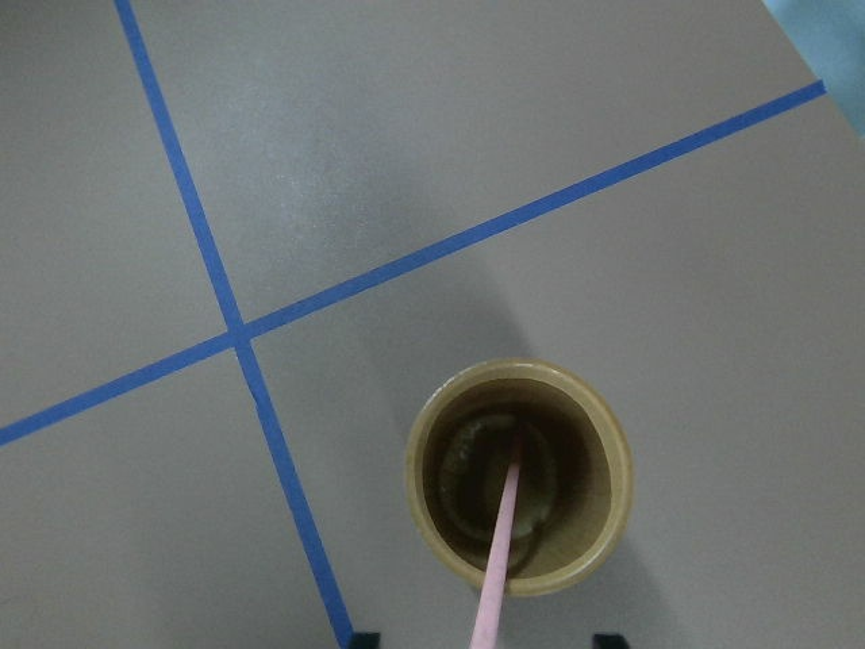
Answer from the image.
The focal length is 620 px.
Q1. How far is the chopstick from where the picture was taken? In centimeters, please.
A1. 22.7

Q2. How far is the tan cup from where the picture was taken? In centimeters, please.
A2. 23.7

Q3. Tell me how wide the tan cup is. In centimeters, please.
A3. 7.9

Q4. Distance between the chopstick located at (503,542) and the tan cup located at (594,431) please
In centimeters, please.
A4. 5.3

